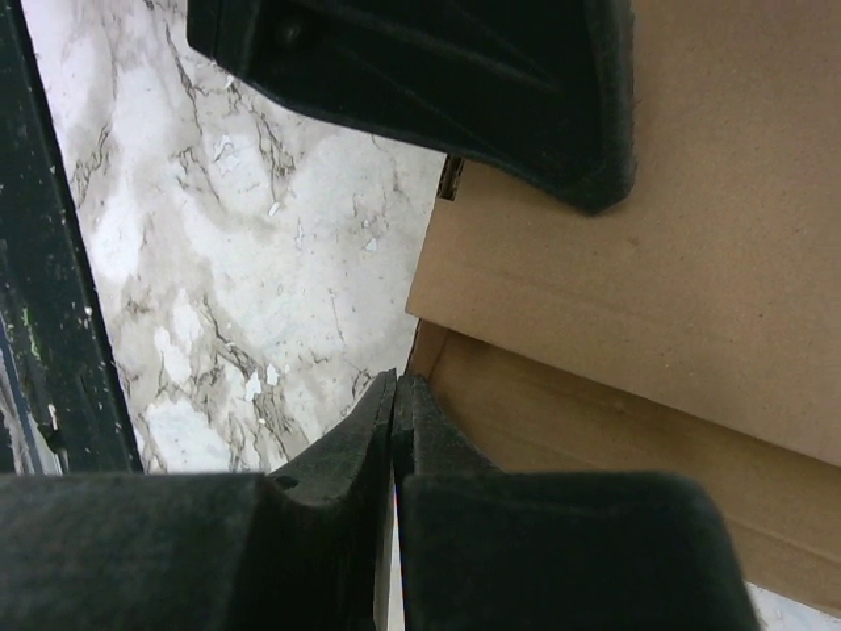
### How long is a straight line from the fingertips to the cardboard seen at (693, 299)?
a) 79 mm
b) 128 mm
a

